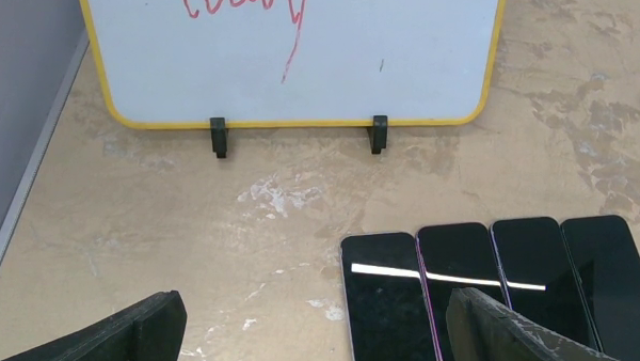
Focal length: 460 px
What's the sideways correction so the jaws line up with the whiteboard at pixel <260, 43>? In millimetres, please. left: 61
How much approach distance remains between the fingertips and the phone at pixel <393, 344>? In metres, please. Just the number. 0.101
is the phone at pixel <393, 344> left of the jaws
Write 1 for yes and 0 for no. 0
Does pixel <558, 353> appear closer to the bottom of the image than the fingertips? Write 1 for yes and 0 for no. 1
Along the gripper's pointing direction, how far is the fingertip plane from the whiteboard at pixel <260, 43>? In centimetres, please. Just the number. 29.1
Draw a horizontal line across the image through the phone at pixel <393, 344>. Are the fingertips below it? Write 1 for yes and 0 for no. 0
